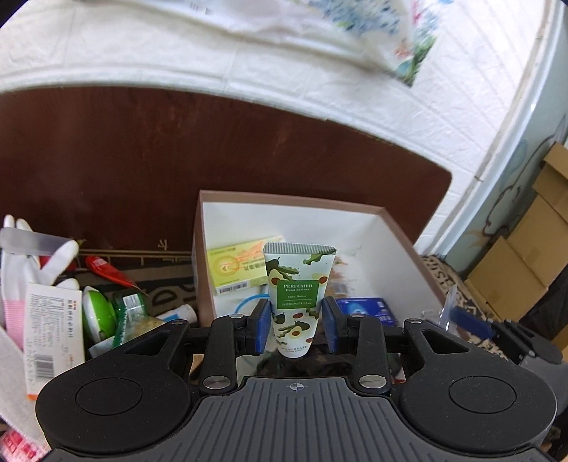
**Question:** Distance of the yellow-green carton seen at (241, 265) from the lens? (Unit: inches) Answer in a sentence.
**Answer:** The distance between the lens and the yellow-green carton seen at (241, 265) is 14.0 in.

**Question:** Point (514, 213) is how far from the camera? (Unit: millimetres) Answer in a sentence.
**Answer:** Point (514, 213) appears at a camera distance of 977 mm.

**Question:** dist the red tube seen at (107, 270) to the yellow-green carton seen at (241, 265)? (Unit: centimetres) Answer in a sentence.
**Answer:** Taking depth into account, the red tube seen at (107, 270) and the yellow-green carton seen at (241, 265) are 19.2 cm apart.

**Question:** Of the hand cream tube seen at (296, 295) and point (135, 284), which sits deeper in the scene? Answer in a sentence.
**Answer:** Between the hand cream tube seen at (296, 295) and point (135, 284), the greater distance from the camera belongs to point (135, 284).

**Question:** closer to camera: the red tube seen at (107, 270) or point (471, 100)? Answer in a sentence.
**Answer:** In this photo, of the red tube seen at (107, 270) and point (471, 100), the one closer to the camera is the red tube seen at (107, 270).

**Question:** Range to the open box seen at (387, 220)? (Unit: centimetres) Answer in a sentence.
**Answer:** The distance from the camera to the open box seen at (387, 220) is 42.5 cm.

